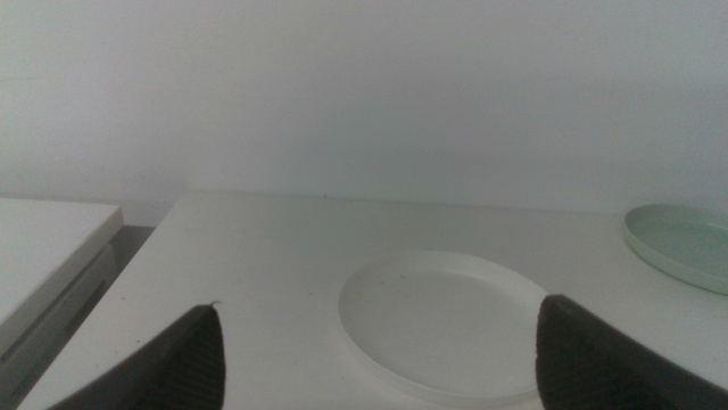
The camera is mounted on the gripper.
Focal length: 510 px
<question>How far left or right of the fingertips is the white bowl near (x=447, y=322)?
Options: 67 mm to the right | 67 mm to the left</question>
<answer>67 mm to the right</answer>
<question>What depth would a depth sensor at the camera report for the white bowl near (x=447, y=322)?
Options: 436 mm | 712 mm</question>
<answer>436 mm</answer>
